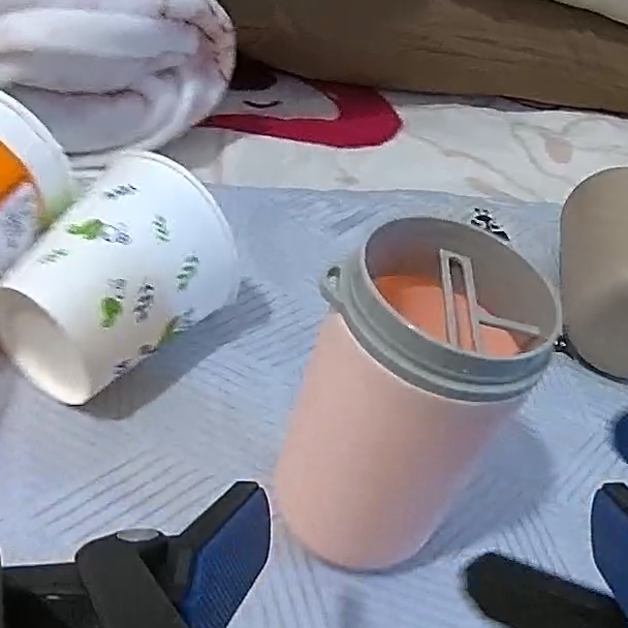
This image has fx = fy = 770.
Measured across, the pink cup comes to 5.7 centimetres.
